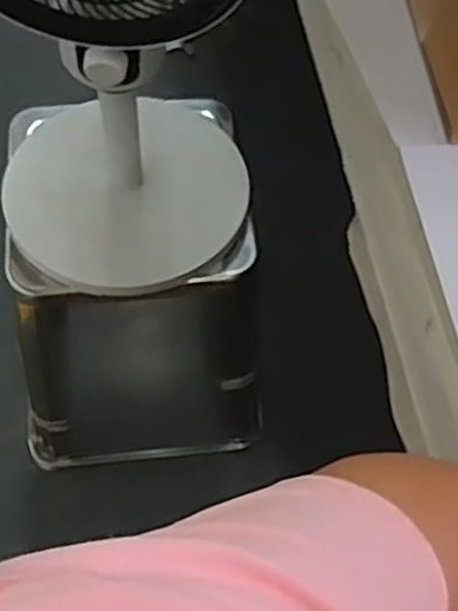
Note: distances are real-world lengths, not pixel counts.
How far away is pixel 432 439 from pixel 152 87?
4.306 feet

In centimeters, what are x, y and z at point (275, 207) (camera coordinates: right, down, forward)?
(10.3, -22.2, 171.6)

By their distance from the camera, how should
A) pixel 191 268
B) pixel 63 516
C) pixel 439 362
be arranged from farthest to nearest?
1. pixel 63 516
2. pixel 191 268
3. pixel 439 362

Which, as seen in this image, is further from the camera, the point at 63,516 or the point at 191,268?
the point at 63,516

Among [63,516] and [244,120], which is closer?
[63,516]

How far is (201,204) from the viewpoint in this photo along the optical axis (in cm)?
86.6

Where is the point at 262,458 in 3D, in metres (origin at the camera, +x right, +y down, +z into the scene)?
(0.050, 0.233, 1.168)

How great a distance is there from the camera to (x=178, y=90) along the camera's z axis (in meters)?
1.656

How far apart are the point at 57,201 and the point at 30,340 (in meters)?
0.172

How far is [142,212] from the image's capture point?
84.0 centimetres

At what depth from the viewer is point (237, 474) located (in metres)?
1.183

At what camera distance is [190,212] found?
0.858 metres

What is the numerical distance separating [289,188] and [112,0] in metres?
1.173

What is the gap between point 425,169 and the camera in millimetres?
512

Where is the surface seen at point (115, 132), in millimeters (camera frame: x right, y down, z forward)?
(-118, -179, 783)

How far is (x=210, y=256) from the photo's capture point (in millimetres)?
853

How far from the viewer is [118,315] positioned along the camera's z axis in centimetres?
120.8

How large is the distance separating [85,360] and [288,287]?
64.5 centimetres

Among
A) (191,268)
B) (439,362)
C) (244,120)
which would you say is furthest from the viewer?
(244,120)

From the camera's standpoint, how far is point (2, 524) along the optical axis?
129.1 cm

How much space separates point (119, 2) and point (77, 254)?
13.16 inches

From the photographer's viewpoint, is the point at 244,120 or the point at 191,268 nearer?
the point at 191,268
